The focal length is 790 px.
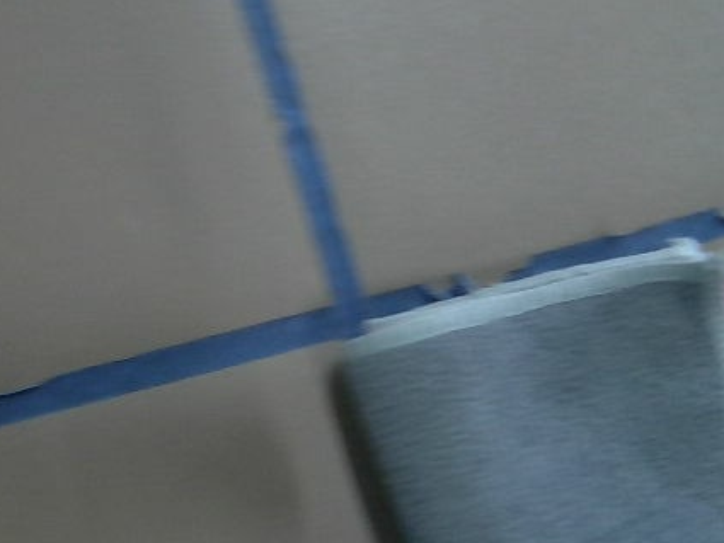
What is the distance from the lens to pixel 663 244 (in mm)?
263

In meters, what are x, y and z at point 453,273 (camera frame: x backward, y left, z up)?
(-0.248, -0.028, -0.001)

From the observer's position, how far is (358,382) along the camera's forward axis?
0.234m

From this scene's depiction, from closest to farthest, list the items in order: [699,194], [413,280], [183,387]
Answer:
[183,387] → [413,280] → [699,194]

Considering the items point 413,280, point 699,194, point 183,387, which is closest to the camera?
point 183,387

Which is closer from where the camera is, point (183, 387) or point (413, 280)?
point (183, 387)

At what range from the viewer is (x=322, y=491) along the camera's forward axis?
22.8 centimetres

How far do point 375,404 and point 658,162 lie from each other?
0.124 metres

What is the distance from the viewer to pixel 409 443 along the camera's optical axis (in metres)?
0.234

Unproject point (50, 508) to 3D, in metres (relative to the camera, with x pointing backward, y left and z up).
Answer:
(-0.211, 0.086, -0.065)

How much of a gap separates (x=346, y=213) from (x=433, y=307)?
0.039 metres

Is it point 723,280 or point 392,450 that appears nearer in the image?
point 392,450

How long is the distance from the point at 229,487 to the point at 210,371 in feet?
0.111

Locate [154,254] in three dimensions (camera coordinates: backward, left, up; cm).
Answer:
(-22.9, 6.1, 0.5)

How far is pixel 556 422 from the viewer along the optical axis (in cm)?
24.5

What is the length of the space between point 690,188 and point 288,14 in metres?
0.142

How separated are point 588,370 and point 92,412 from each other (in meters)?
0.150

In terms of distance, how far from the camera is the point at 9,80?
8.94 inches

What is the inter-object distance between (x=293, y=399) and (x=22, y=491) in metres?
0.079

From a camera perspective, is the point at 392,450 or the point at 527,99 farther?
the point at 527,99

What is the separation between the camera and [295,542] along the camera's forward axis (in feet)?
0.737

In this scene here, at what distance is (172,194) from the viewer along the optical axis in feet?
0.763

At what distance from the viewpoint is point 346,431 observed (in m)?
0.232
